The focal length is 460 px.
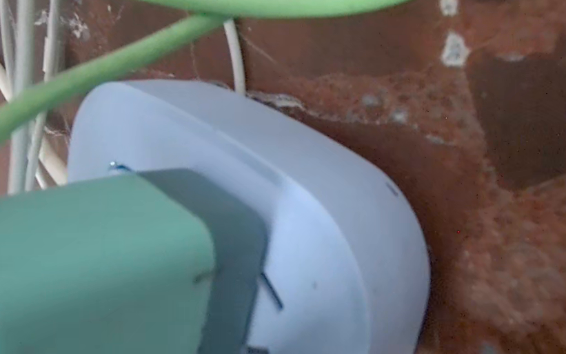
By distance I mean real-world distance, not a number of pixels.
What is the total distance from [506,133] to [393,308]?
0.124ft

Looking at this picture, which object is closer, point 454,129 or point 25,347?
point 25,347

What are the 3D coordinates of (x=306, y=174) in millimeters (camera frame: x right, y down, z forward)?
(5, 0, 85)

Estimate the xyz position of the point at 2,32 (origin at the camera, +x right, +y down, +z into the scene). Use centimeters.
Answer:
(-12.7, -6.2, 22.6)

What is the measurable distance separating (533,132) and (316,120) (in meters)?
0.05

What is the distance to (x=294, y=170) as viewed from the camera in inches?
3.39

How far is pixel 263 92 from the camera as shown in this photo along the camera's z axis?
12.6 centimetres

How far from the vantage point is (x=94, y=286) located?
6.7 cm

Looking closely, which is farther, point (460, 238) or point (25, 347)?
point (460, 238)

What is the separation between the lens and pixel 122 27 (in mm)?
166

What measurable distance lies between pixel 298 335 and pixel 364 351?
0.042 ft

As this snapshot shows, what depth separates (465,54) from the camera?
0.292 ft

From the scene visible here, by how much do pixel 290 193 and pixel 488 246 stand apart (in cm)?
4.2

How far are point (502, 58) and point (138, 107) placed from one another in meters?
0.08

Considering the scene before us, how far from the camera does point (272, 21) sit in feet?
0.40

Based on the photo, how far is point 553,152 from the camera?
0.08 metres

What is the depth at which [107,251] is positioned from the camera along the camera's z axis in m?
0.07

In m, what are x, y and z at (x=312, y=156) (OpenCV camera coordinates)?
(0.006, -0.004, 0.091)

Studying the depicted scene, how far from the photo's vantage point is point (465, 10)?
88 millimetres

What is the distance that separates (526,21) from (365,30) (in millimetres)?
35
